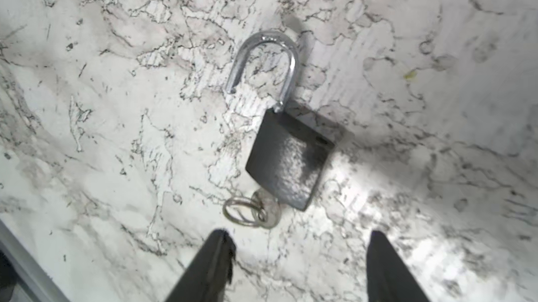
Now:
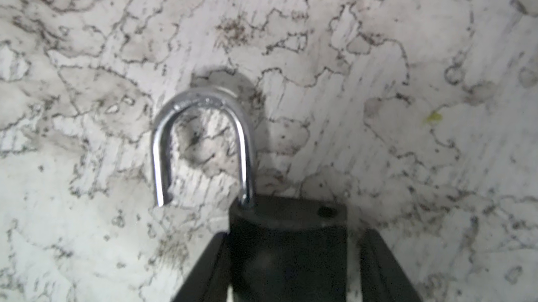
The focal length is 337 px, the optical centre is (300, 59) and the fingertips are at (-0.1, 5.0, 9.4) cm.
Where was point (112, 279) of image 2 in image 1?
[194, 157]
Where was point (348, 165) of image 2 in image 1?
[348, 102]
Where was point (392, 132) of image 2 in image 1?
[380, 83]
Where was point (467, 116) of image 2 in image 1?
[433, 78]
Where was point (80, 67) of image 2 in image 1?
[197, 18]
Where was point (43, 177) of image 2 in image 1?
[166, 84]
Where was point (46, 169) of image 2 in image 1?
[169, 79]
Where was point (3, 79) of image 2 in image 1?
[155, 21]
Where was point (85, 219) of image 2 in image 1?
[185, 115]
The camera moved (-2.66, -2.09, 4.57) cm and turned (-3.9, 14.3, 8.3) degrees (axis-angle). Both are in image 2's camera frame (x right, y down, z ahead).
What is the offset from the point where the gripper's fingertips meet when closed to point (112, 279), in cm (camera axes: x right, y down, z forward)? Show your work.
In image 1: (194, 157)
Lens distortion: small
Corrected for the turn = (194, 157) rotated by (3.9, -14.3, -8.3) degrees = (111, 164)
Shift in y = 164 - 279 = -115 px
Pixels from centre = 164 - 59 = 105 px
Depth = (focal length · move down - pixels from centre · move ahead) / shift = (337 · (-2.09) - 105 · 4.57) / (-115) = (-704.33 - 479.85) / (-115) = -1184.18 / (-115) = 10.3 cm
Right of the camera ≈ -5.7 cm
Down from the camera ≈ 6.3 cm
From the fingertips = (right, down, depth) - fingertips = (-5.7, 6.3, 10.3) - (-0.1, 5.0, 9.4) = (-5.6, 1.3, 0.9) cm
Between the fingers? no
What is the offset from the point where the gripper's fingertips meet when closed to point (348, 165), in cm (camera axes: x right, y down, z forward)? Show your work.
In image 1: (348, 102)
Lens distortion: small
Corrected for the turn = (348, 102) rotated by (3.9, -14.3, -8.3) degrees = (268, 77)
Shift in y = 77 - 165 = -88 px
Pixels from centre = 77 - 59 = 18 px
Depth = (focal length · move down - pixels from centre · move ahead) / shift = (337 · (-2.09) - 18 · 4.57) / (-88) = (-704.33 - 82.26) / (-88) = -786.59 / (-88) = 8.9 cm
Right of the camera ≈ 1.3 cm
Down from the camera ≈ 2.6 cm
From the fingertips = (right, down, depth) - fingertips = (1.3, 2.6, 8.9) - (-0.1, 5.0, 9.4) = (1.4, -2.4, -0.5) cm
Between the fingers? no
